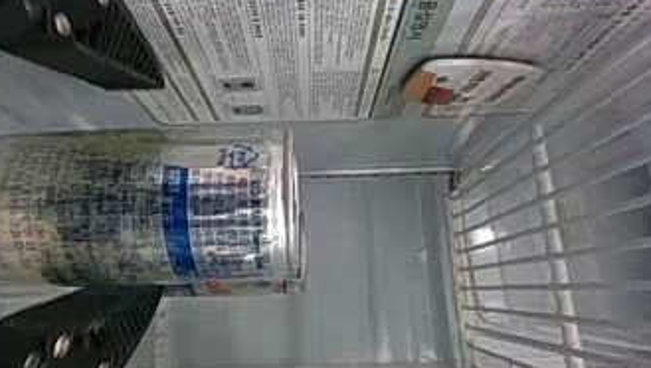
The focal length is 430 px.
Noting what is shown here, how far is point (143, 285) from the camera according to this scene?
0.152 metres

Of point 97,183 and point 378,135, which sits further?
point 378,135

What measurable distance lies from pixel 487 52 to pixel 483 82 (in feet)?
0.078

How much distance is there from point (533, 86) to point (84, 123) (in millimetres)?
268

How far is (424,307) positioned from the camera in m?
0.422

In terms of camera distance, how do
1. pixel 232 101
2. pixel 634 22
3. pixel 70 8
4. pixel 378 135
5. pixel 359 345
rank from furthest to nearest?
pixel 359 345 > pixel 378 135 > pixel 232 101 > pixel 634 22 > pixel 70 8

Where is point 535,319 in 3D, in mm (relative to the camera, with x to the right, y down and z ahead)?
(134, 87, 279)

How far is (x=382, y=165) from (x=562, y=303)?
19.4 cm

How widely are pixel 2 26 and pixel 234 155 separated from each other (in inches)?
2.61

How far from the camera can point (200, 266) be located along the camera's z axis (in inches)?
5.14

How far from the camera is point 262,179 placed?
12.8 centimetres

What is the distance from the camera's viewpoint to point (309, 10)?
179mm

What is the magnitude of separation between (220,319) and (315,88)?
26.9cm

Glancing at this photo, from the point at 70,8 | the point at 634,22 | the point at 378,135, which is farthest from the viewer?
the point at 378,135

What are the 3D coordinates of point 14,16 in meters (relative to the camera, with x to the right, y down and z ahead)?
(-0.078, -0.042, 0.104)

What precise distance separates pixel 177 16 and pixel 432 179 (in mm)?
319

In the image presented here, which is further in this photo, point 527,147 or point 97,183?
point 527,147

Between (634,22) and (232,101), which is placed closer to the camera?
(634,22)

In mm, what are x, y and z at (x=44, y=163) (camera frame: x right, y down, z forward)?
(-86, -6, 127)

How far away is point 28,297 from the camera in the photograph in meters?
0.231

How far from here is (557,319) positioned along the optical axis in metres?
0.243

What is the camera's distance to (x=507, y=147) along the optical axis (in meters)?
0.318

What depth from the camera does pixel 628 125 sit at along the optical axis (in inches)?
7.64
